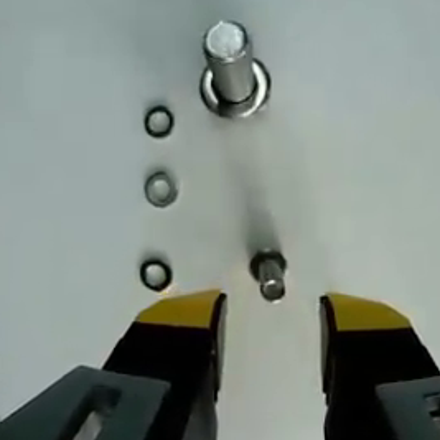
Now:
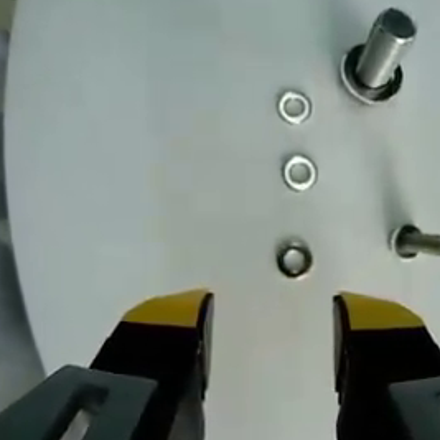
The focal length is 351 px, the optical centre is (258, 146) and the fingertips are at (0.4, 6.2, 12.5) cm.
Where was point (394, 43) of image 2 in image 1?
[226, 62]
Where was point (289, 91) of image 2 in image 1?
[156, 106]
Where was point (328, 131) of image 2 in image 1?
[191, 147]
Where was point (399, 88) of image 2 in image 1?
[261, 102]
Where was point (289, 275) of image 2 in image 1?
[151, 288]
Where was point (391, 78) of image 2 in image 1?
[249, 93]
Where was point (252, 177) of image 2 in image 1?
[118, 192]
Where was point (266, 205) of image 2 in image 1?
[130, 220]
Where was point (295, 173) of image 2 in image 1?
[157, 191]
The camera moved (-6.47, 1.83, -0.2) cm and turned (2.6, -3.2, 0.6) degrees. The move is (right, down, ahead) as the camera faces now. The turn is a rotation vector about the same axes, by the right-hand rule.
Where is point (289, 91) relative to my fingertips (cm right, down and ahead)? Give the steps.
Match in image 1: (156, 106)
Lens distortion: small
Without the rotation = (156, 106) rotated by (-2.6, 3.2, -0.6) degrees = (177, 123)
Parallax in x = 177 - 289 = -112 px
Pixels from centre = 177 - 258 = -81 px
Depth = (focal length * move right - pixels from centre * move ahead) / parallax = (351 * (-6.47) - (-81) * (-0.2)) / (-112) = (-2270.97 - 16.2) / (-112) = -2287.17 / (-112) = 20.4 cm
Right of the camera = (x - centre x) * depth / focal length = (289 - 258) * 20.4 / 351 = 1.8 cm
Down from the camera = (y - centre y) * depth / focal length = (91 - 146) * 20.4 / 351 = -3.2 cm
From the fingertips = (right, down, depth) - fingertips = (1.8, -3.2, 20.4) - (0.4, 6.2, 12.5) = (1.4, -9.4, 7.9) cm
Would closing now pinch that exact spot? no
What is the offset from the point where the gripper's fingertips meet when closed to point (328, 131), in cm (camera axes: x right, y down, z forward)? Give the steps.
Match in image 1: (191, 147)
Lens distortion: small
Without the rotation = (191, 147) rotated by (-2.6, 3.2, -0.6) degrees = (211, 163)
Parallax in x = 211 - 328 = -117 px
Pixels from centre = 211 - 258 = -47 px
Depth = (focal length * move right - pixels from centre * move ahead) / parallax = (351 * (-6.47) - (-47) * (-0.2)) / (-117) = (-2270.97 - 9.4) / (-117) = -2280.37 / (-117) = 19.5 cm
Right of the camera = (x - centre x) * depth / focal length = (328 - 258) * 19.5 / 351 = 3.9 cm
Down from the camera = (y - centre y) * depth / focal length = (131 - 146) * 19.5 / 351 = -0.8 cm
From the fingertips = (right, down, depth) - fingertips = (3.9, -0.8, 19.5) - (0.4, 6.2, 12.5) = (3.5, -7.0, 7.0) cm
Would closing now pinch that exact spot? no
